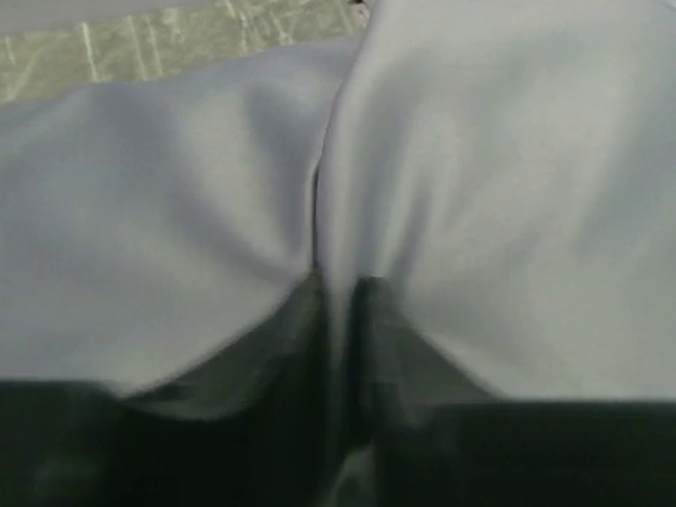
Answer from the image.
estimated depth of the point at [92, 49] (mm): 545
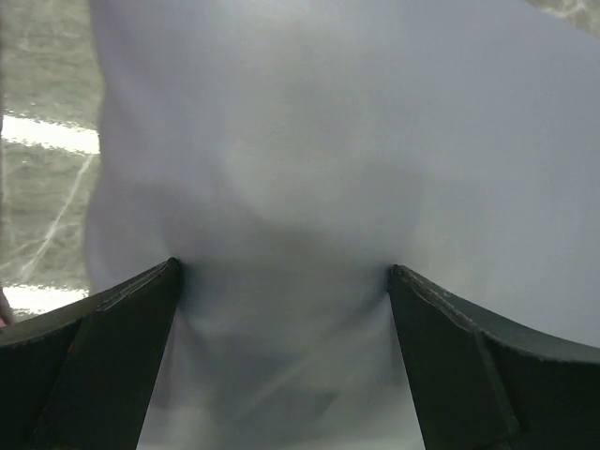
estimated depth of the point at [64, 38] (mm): 252
